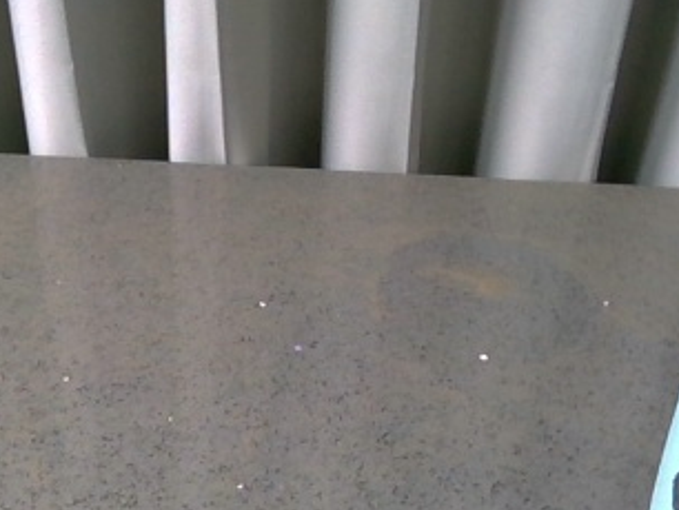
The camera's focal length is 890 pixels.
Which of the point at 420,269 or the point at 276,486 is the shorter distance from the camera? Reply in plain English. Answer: The point at 276,486 is in front.
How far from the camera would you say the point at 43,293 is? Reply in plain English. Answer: It's 22.0 inches away.
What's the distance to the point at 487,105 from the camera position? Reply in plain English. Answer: About 29.8 inches.
